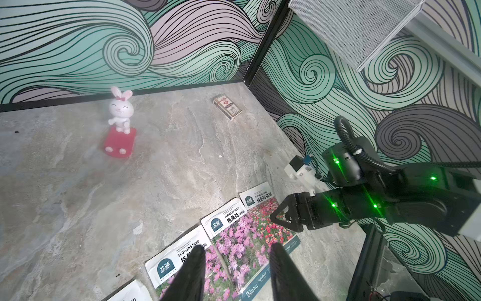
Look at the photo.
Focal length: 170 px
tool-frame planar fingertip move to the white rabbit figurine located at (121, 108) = left: 226 mm, up: 14 mm
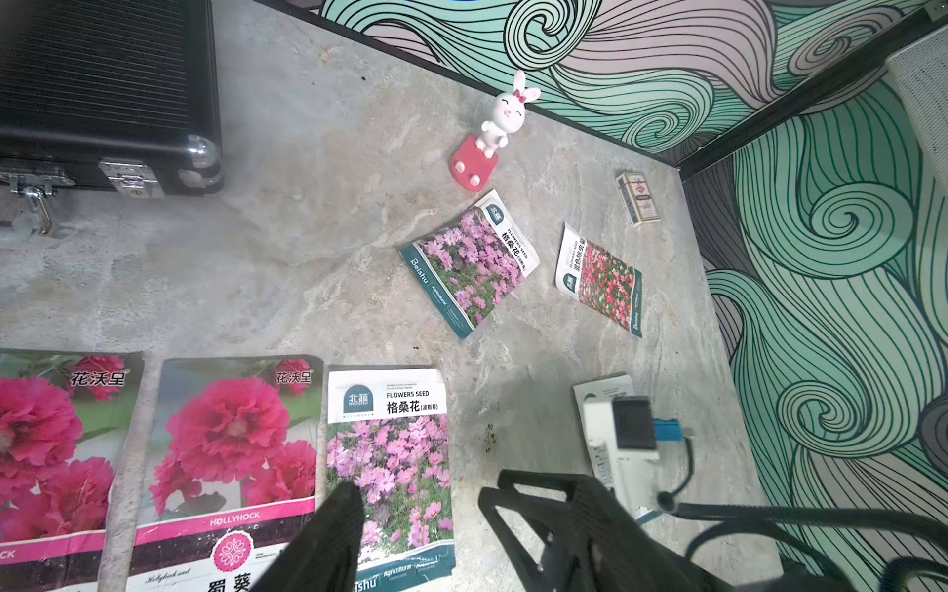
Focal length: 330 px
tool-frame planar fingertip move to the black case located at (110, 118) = left: 237 mm, up: 91 mm
